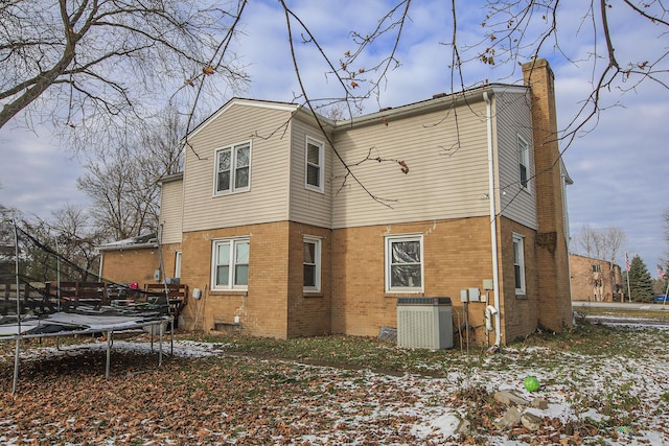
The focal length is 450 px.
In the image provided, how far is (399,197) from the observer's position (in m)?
11.9

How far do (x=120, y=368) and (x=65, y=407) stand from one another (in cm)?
254

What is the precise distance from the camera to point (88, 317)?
8.20 metres

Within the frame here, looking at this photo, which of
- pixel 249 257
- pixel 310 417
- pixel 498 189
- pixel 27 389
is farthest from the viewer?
pixel 249 257

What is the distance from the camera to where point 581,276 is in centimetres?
6116

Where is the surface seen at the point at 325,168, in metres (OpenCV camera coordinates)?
(-0.26, -1.60, 13.11)

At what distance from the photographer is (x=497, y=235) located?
404 inches

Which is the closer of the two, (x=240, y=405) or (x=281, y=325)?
(x=240, y=405)

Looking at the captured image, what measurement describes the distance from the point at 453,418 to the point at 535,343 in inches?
262

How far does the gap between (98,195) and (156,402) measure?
28.6 m

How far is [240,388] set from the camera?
6.42m

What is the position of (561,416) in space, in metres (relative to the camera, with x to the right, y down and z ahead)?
(2.44, 2.07, 4.78)

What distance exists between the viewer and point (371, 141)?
12.7 metres

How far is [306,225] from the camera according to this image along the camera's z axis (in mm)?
12219

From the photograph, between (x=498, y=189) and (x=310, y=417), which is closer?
(x=310, y=417)

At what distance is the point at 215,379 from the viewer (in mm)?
6938

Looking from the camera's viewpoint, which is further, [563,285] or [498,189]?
[563,285]

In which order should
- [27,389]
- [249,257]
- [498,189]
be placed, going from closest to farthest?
[27,389] → [498,189] → [249,257]

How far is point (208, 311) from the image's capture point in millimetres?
13016

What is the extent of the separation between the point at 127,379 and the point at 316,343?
15.1ft

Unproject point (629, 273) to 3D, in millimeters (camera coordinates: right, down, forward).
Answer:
(38489, 6540, 58094)

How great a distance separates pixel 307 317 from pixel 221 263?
3.22 m

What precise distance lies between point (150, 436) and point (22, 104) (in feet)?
23.7
